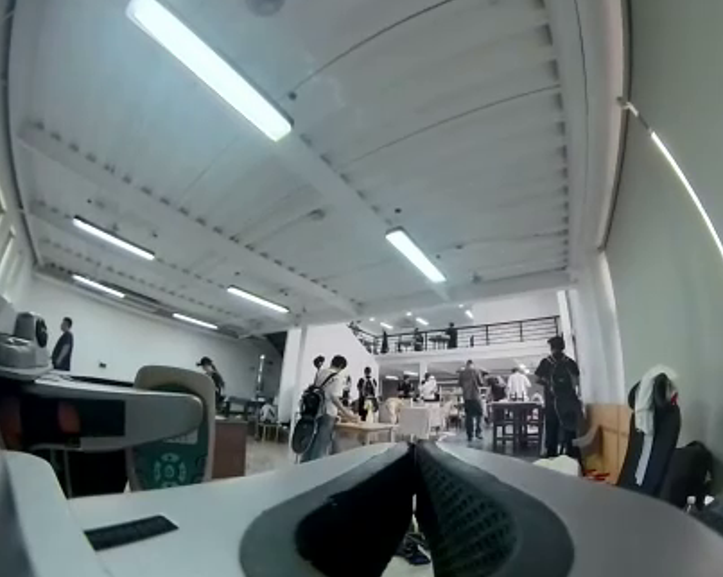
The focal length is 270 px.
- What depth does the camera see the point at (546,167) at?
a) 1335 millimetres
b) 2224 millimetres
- b
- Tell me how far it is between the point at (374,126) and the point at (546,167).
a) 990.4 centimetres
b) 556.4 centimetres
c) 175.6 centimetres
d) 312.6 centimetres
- c
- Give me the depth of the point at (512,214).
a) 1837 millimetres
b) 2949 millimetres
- b
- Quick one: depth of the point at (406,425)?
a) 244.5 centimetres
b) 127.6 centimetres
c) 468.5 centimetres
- c
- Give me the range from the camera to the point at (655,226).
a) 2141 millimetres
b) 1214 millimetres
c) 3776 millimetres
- b
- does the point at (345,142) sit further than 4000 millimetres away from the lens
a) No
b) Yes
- a
